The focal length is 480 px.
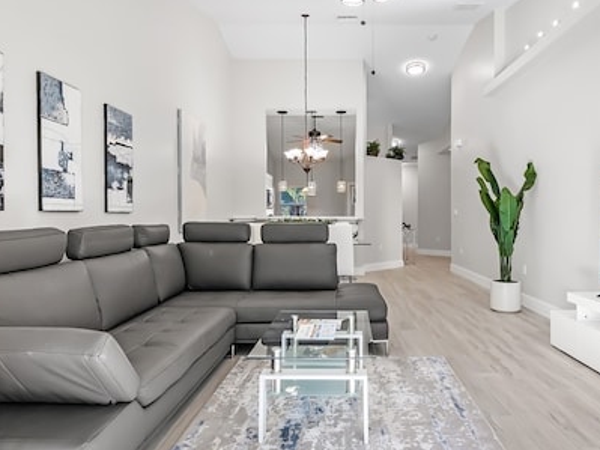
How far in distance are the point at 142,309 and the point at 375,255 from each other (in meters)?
5.93

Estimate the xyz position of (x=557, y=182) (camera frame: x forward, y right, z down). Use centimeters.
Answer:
(449, 252, -41)

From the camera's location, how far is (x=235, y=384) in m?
3.05

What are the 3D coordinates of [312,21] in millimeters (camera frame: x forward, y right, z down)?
(6598, 180, -2825)

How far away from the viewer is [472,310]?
512 centimetres

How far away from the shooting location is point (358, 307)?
11.8 feet

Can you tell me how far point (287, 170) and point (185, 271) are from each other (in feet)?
30.0

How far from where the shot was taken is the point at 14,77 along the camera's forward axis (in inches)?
115

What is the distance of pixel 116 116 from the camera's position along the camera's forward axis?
13.4 ft

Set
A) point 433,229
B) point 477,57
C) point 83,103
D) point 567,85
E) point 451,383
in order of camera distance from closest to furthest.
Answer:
point 451,383 < point 83,103 < point 567,85 < point 477,57 < point 433,229

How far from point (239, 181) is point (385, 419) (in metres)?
5.84

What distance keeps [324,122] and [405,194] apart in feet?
14.7

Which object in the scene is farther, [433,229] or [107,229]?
[433,229]

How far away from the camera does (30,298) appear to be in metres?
2.38

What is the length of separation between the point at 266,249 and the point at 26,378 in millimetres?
2699

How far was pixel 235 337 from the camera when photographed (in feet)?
11.8

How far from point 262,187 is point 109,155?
13.0 ft

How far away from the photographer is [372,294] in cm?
380

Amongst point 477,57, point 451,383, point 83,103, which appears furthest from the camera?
point 477,57

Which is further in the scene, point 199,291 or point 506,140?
point 506,140

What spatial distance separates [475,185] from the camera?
6803mm

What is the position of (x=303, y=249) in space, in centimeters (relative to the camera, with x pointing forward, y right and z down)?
(433, 4, 22)

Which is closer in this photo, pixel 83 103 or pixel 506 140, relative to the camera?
pixel 83 103
